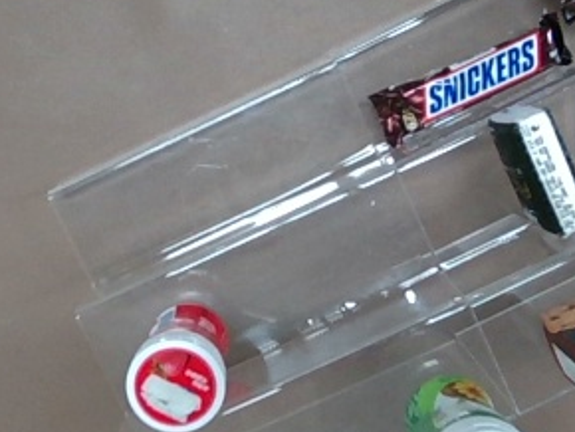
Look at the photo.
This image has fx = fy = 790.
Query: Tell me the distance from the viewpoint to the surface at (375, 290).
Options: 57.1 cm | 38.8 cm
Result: 57.1 cm
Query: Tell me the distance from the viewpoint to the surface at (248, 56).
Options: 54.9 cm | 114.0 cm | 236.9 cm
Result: 54.9 cm
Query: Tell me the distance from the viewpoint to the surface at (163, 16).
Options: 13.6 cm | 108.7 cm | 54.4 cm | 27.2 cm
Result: 54.4 cm
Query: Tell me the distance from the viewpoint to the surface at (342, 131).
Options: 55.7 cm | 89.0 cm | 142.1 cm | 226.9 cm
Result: 55.7 cm
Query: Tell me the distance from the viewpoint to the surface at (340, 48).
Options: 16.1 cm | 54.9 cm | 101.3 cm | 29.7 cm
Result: 54.9 cm
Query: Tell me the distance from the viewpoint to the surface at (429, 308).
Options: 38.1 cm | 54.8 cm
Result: 54.8 cm
